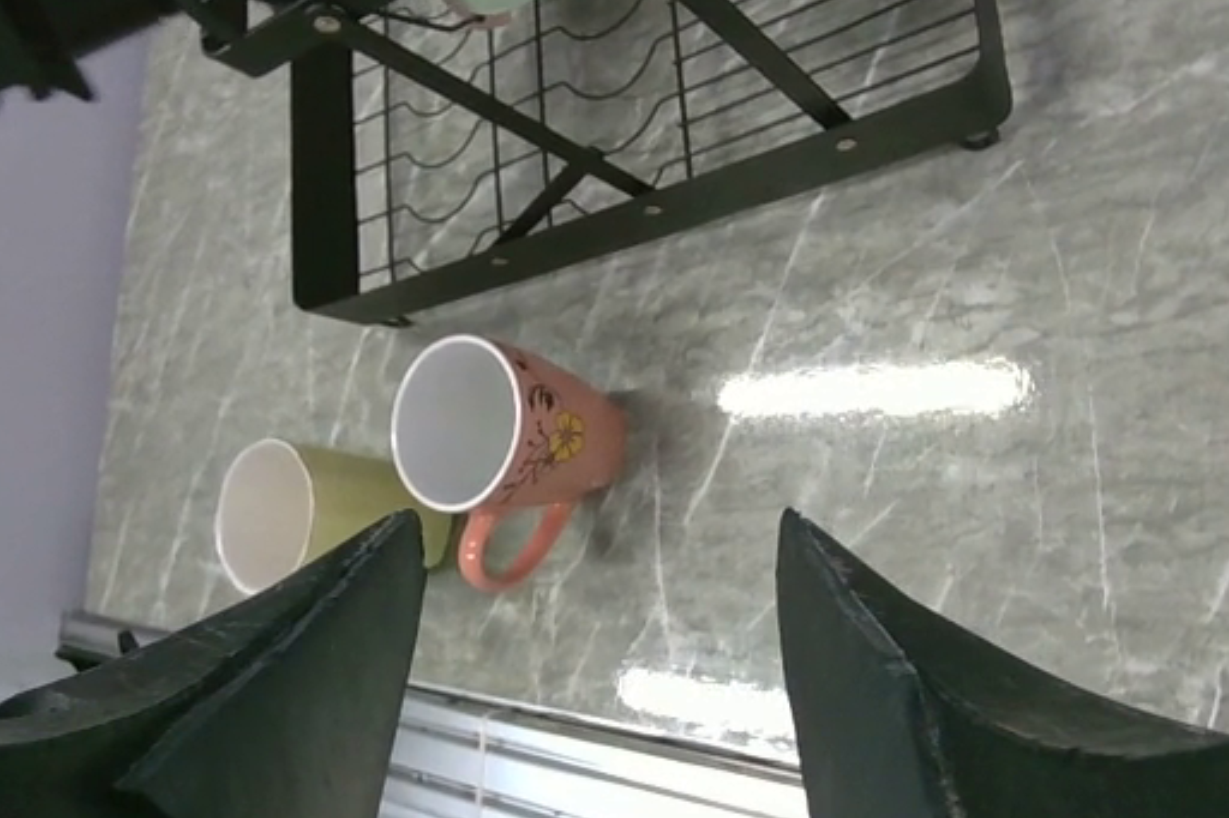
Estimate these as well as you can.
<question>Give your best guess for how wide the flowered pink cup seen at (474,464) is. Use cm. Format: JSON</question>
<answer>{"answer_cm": 10.9}</answer>
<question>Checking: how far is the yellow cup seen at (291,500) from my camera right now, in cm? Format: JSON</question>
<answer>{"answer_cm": 51.5}</answer>
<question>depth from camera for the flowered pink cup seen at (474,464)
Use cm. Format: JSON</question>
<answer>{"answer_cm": 46.5}</answer>
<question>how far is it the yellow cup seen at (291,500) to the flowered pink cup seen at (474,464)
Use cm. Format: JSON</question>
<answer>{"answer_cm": 12.1}</answer>
